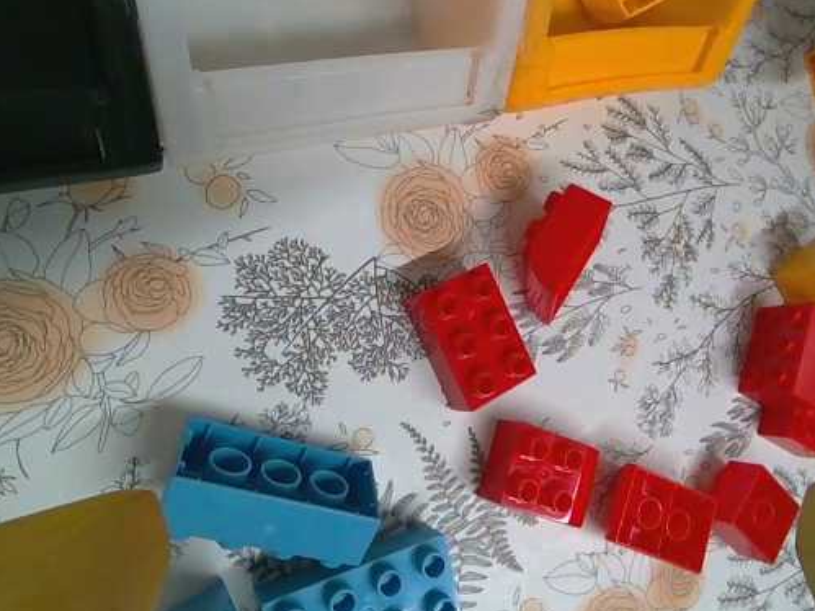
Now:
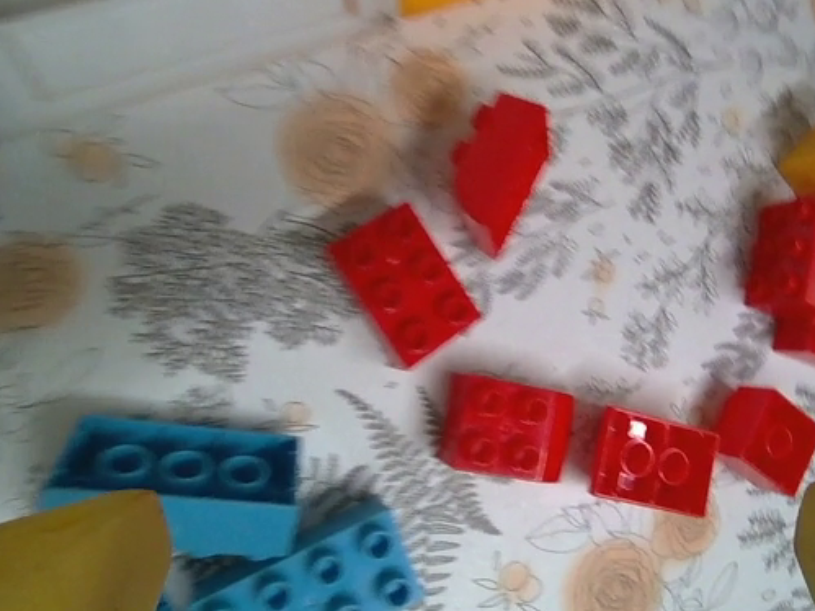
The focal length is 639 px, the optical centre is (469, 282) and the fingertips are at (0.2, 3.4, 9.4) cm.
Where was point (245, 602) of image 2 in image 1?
[314, 605]
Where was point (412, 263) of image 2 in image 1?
[486, 318]
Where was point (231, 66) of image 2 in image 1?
[359, 130]
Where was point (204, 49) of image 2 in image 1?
[350, 116]
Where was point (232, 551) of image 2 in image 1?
[312, 555]
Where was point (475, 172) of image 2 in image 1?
[544, 248]
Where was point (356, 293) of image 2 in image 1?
[432, 338]
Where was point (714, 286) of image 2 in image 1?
[715, 371]
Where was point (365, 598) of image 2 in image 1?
out of view
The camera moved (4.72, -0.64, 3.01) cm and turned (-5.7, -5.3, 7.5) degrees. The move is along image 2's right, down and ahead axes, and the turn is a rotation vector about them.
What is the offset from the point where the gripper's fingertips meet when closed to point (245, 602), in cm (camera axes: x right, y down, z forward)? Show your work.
Match in image 1: (314, 605)
Lens distortion: small
Corrected for the turn = (314, 605) rotated by (5.7, 5.3, -7.5) degrees = (417, 537)
Disparity in x = 417 - 245 = 172 px
Pixels from centre = 417 - 469 = -52 px
Depth = (focal length * move right - pixels from centre * move ahead) / disparity = (639 * 4.72 - (-52) * 3.01) / 172 = (3016.08 - (-156.52)) / 172 = 3172.6 / 172 = 18.4 cm
Right of the camera: about -6.6 cm
Down from the camera: about 9.3 cm
From the fingertips = (right, down, depth) - fingertips = (-6.6, 9.3, 18.4) - (0.2, 3.4, 9.4) = (-6.8, 5.9, 9.0) cm
Between the fingers? no
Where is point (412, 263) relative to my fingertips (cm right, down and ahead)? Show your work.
Match in image 1: (486, 318)
Lens distortion: small
Corrected for the turn = (486, 318) rotated by (5.7, 5.3, -7.5) degrees = (546, 248)
Disparity in x = 546 - 412 = 134 px
Pixels from centre = 546 - 469 = 77 px
Depth = (focal length * move right - pixels from centre * move ahead) / disparity = (639 * 4.72 - 77 * 3.01) / 134 = (3016.08 - 231.77) / 134 = 2784.31 / 134 = 20.8 cm
Right of the camera = (x - centre x) * depth / focal length = (412 - 469) * 20.8 / 639 = -1.9 cm
Down from the camera = (y - centre y) * depth / focal length = (263 - 282) * 20.8 / 639 = -0.6 cm
From the fingertips = (right, down, depth) - fingertips = (-1.9, -0.6, 20.8) - (0.2, 3.4, 9.4) = (-2.1, -4.0, 11.4) cm
Between the fingers? no
